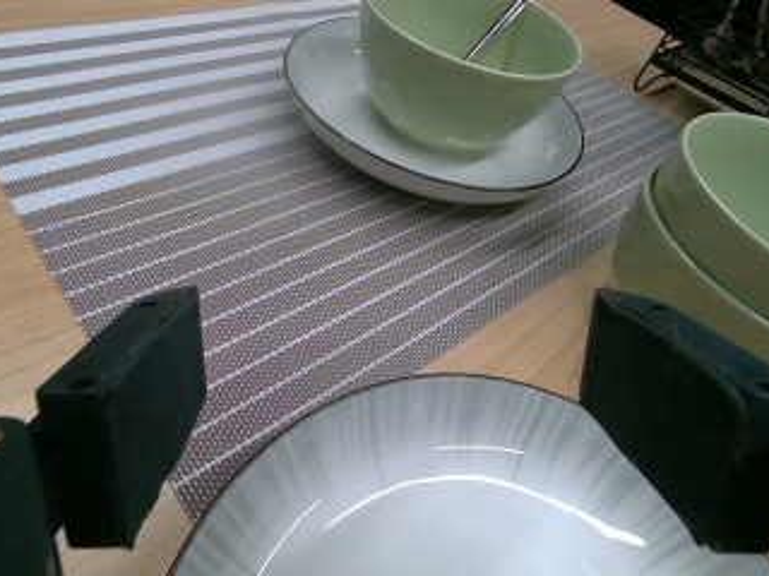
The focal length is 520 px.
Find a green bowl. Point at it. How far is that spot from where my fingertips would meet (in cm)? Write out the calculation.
Where the fingertips would meet: at (386, 323), depth ~ 11.4 cm
Green bowl: at (452, 102), depth ~ 25.6 cm
Ahead = object depth - fingertip depth = 25.6 - 11.4 = 14.2 cm
Right of the fingertips ~ 4.5 cm
Down from the fingertips ~ -10.0 cm
Straight-line distance = sqrt(ahead**2 + right**2 + down**2) = sqrt(14.2**2 + 4.5**2 + (-10.0)**2) = 17.9 cm
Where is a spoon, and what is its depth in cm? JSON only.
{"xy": [491, 34], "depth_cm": 30.9}
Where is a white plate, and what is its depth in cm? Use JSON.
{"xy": [452, 474], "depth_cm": 17.4}
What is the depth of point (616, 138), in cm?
38.0
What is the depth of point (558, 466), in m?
0.175
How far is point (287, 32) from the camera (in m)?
0.377
